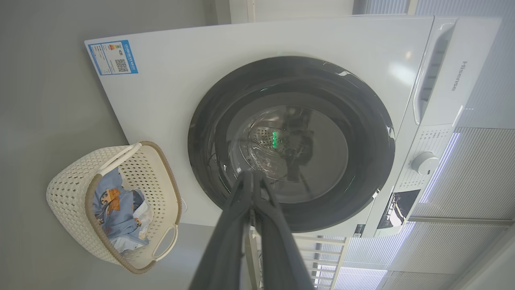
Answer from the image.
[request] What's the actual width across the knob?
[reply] Roughly 0.049 m.
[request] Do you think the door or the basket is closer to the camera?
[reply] The basket.
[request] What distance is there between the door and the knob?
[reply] Roughly 0.292 m.
